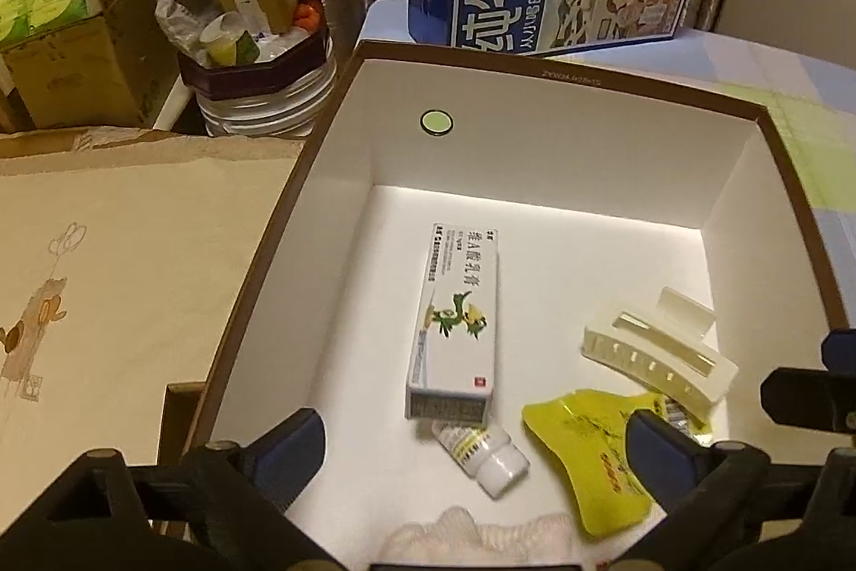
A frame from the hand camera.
> Could you tell me how far apart the yellow packet seen at (581, 426) and the green-and-white box seen at (451, 370) really are in centimetres? Answer in a sentence.
Taking depth into account, the yellow packet seen at (581, 426) and the green-and-white box seen at (451, 370) are 7.3 cm apart.
> Tell me how wide the green-and-white box seen at (451, 370) is. (Unit: centimetres) Answer in a sentence.
Measured across, the green-and-white box seen at (451, 370) comes to 3.8 cm.
> Give me the range from the camera to the yellow packet seen at (581, 426). (Unit: centimetres) Answer in a sentence.
The yellow packet seen at (581, 426) sits 25.8 cm from the camera.
